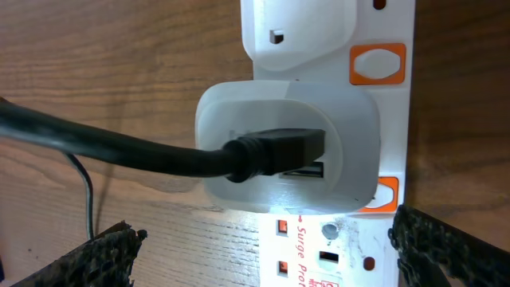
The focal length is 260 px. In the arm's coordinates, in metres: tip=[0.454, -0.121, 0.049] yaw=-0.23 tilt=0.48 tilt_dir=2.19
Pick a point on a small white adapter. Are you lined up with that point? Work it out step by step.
Small white adapter: pixel (247, 107)
Going straight down, the gripper lands at: (290, 192)
Error right in the image ≈ -0.002 m
Error up in the image ≈ 0.047 m
Image right, in the arm's axes = (cos(yaw), sin(yaw)) = (cos(-0.23), sin(-0.23)) = (0.974, -0.228)
Image up, in the arm's axes = (-sin(yaw), cos(yaw)) = (0.228, 0.974)
Move = error right * image right + error up * image up = -0.002 * (0.974, -0.228) + 0.047 * (0.228, 0.974) = (0.009, 0.046) m
Target = tip + move = (0.454, -0.121) + (0.009, 0.046) = (0.463, -0.075) m
Distance to move = sqrt(0.009^2 + 0.046^2) = 0.047 m
Lined up (within 0.02 m)? 0.047 >= 0.02, so no
